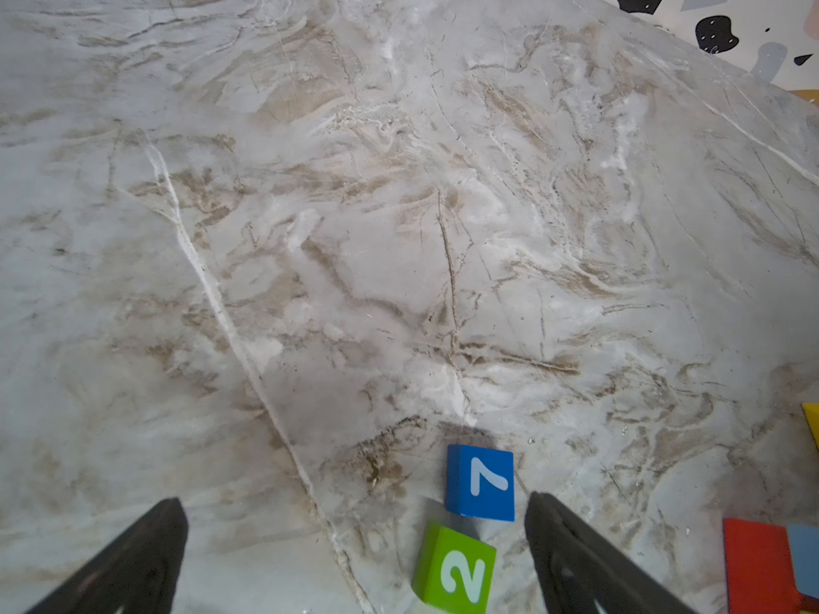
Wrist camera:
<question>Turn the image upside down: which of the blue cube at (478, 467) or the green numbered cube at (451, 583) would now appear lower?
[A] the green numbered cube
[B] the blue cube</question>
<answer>B</answer>
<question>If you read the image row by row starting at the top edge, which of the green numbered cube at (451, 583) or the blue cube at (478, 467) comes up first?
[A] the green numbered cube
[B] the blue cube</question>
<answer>B</answer>
